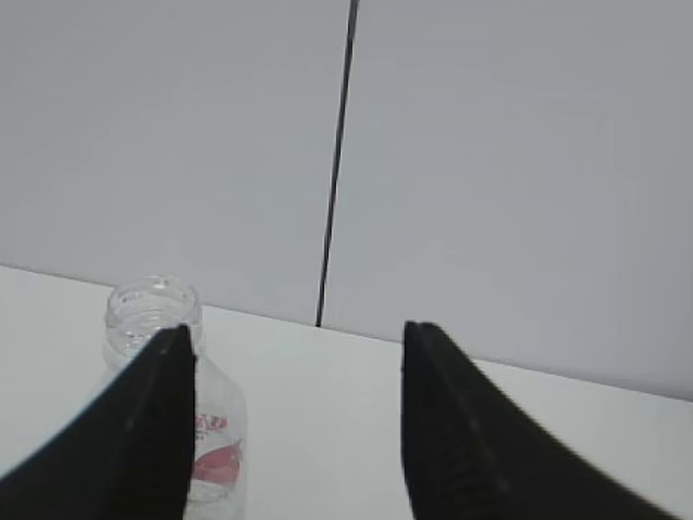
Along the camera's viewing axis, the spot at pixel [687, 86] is forty-two centimetres out.
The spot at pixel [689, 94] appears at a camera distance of forty-two centimetres.
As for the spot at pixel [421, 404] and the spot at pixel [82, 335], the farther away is the spot at pixel [82, 335].
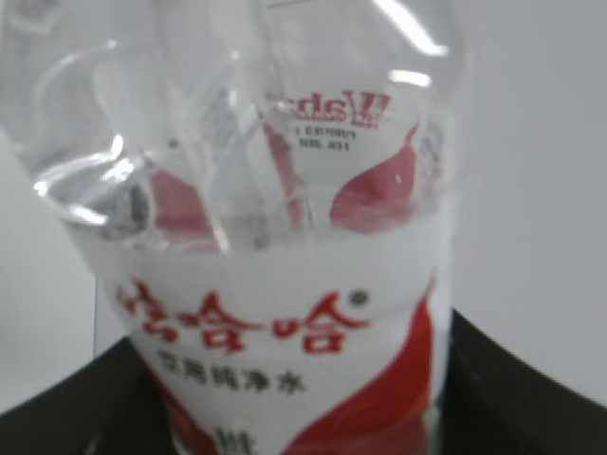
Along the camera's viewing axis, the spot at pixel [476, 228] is thirty centimetres out.
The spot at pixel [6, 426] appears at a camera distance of six centimetres.
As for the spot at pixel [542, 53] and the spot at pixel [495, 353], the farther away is the spot at pixel [542, 53].
